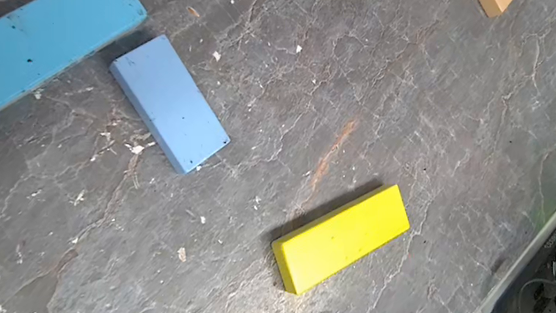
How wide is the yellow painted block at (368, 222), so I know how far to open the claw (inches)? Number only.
1.2

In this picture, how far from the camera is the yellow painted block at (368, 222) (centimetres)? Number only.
29.7

